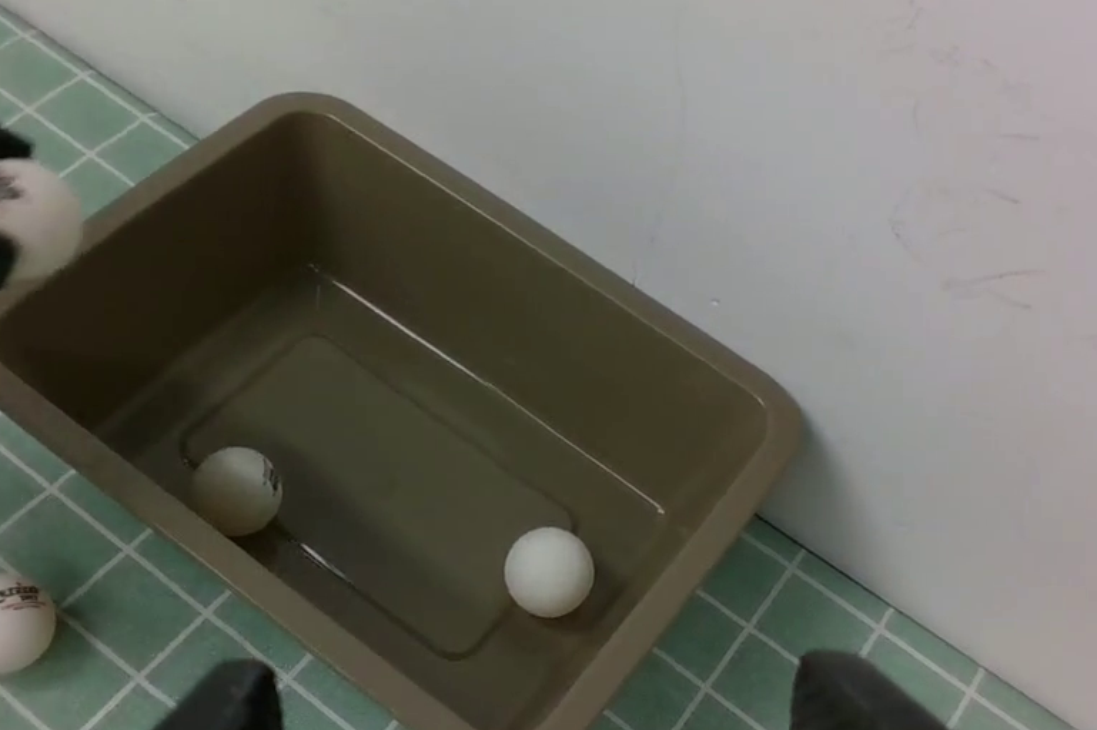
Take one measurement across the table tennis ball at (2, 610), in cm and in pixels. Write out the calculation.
Actual size: about 3.9 cm
Edges: (2, 575), (2, 673)
Apparent size = 673 - 575 = 98 px
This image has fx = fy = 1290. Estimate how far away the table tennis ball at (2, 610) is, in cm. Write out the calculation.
Depth = focal length * actual size / apparent size = 1290 * 3.9 / 98 = 51.3 cm
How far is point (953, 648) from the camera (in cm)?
61.4
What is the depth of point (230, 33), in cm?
65.8
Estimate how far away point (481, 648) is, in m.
0.576
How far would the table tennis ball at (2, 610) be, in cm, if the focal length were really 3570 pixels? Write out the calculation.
Depth = focal length * actual size / apparent size = 3570 * 3.9 / 98 = 142.1 cm
